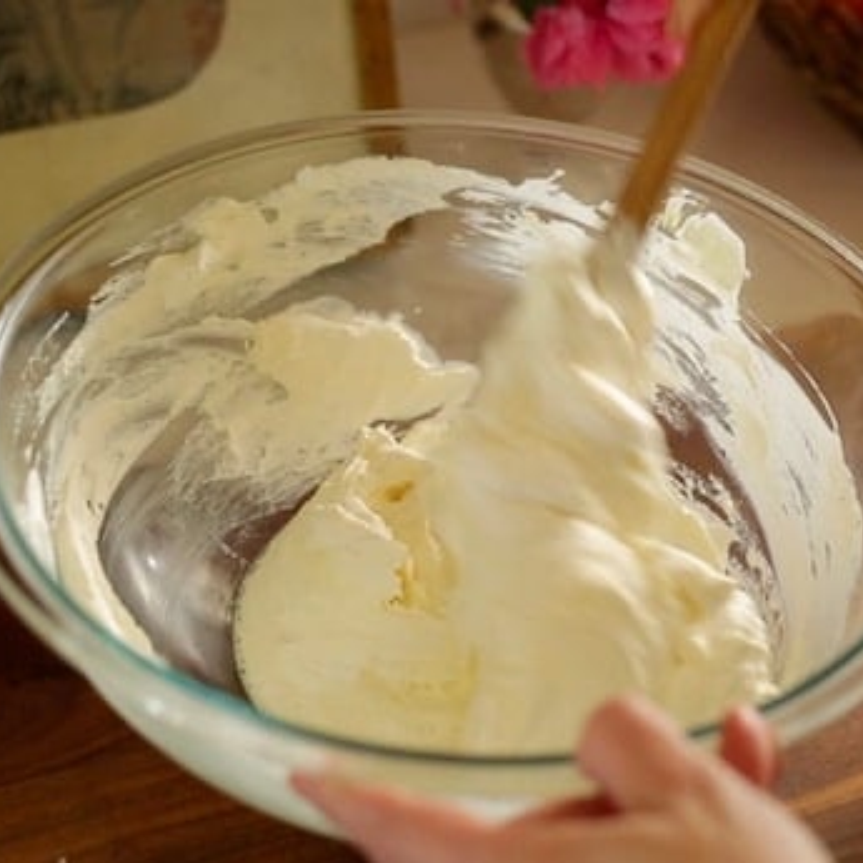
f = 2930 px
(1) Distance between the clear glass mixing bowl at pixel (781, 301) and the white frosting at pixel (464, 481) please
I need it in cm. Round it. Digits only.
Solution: 11
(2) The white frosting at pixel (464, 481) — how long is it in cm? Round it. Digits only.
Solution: 21
